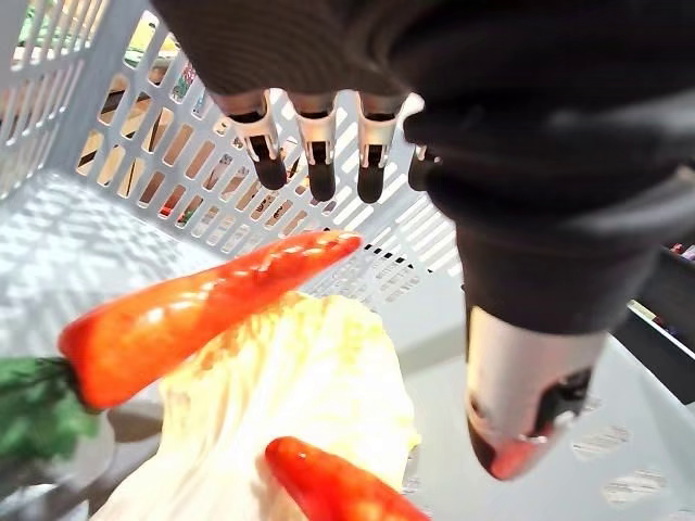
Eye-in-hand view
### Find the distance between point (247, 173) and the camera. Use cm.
Roughly 28.1 centimeters

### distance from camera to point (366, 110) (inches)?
Roughly 5.4 inches

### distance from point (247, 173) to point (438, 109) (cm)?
Roughly 25.2 centimeters

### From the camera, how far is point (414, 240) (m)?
Roughly 0.310 meters

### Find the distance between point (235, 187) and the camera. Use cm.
Roughly 28.9 centimeters

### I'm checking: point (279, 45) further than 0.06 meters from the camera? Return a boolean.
True

